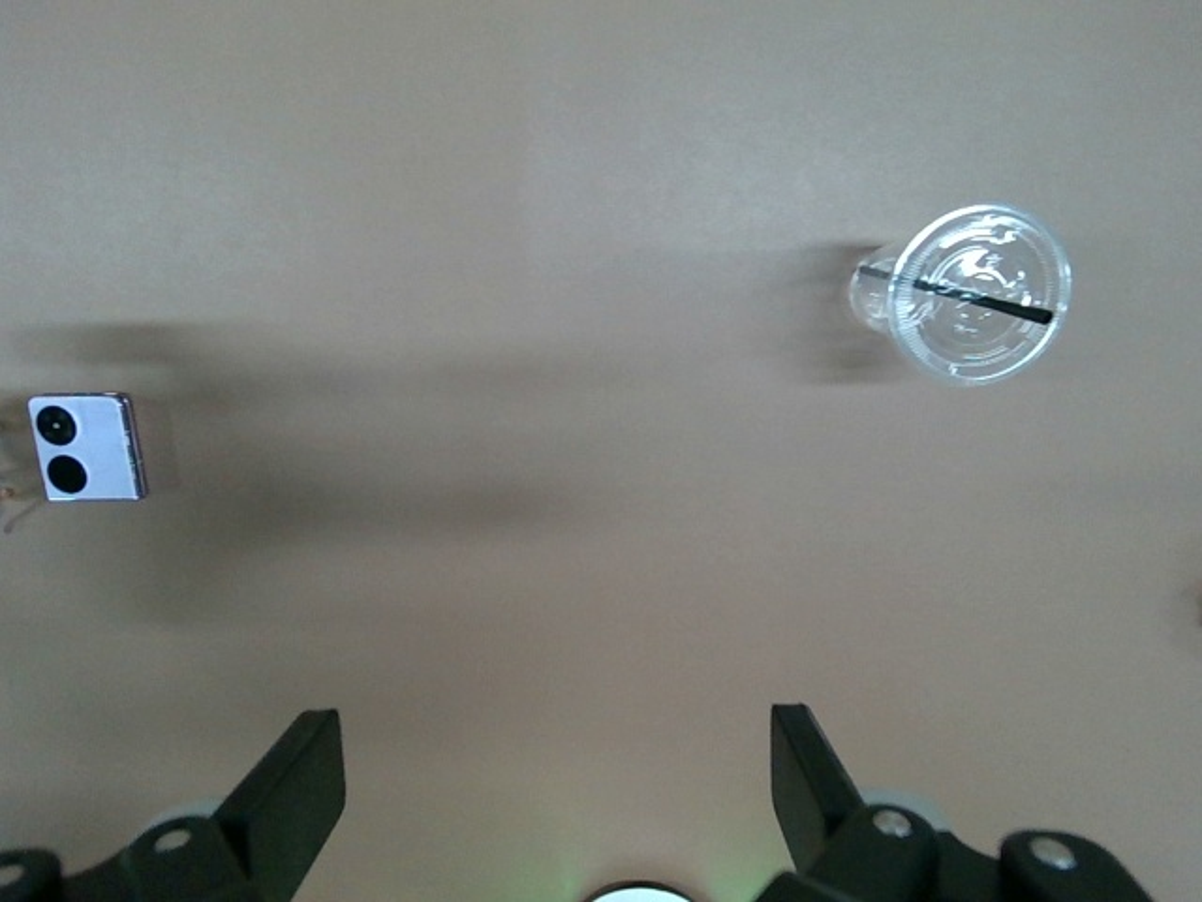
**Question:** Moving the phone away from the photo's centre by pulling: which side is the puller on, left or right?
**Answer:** left

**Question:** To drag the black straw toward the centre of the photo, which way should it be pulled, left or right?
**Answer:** left

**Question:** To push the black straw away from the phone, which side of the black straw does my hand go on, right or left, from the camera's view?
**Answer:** left

